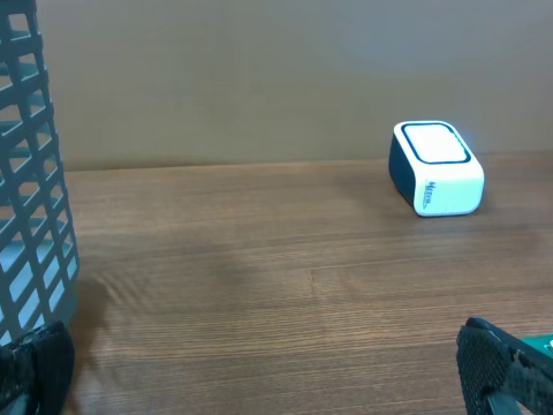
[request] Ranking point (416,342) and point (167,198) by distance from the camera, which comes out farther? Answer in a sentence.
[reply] Point (167,198), it's more distant.
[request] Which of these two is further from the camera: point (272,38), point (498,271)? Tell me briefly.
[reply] Farther: point (272,38)
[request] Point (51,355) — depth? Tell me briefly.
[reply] Depth: 3.3 inches.
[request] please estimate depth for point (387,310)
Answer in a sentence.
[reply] Point (387,310) sits about 13.2 inches away.
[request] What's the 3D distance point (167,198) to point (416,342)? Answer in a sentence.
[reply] I get 14.3 inches.
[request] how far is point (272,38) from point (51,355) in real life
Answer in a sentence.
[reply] The distance is about 21.1 inches.
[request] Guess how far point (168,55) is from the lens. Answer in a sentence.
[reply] Its depth is about 21.2 inches.
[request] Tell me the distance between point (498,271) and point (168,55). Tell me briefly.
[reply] Estimated: 19.8 inches.
